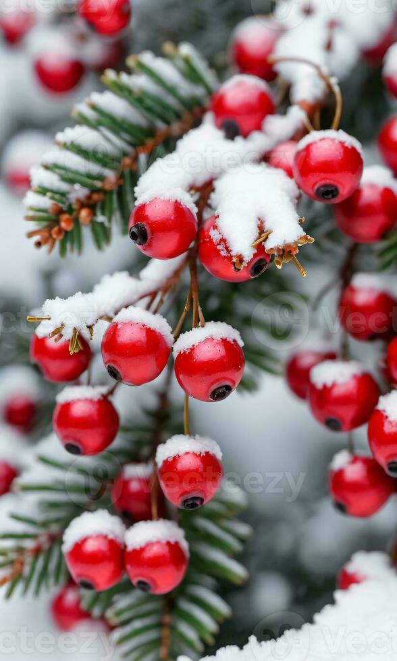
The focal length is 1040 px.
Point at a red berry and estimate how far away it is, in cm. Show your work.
Position in the image: (209, 361)
Edge pixels: (201, 400), (217, 322)
Size in pixels = sqrt((217 - 201)^2 + (400 - 322)^2) = 80 px
Real size ≈ 1.0 cm
Depth = focal length * real size / size in pixels = 1040 * 1.0 / 80 = 13.0 cm
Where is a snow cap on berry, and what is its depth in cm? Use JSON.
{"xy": [206, 334], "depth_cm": 13.2}
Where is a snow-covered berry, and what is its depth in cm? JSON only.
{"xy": [136, 346], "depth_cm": 13.0}
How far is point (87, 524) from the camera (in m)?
0.153
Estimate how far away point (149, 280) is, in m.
0.140
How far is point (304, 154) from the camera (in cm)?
13.7
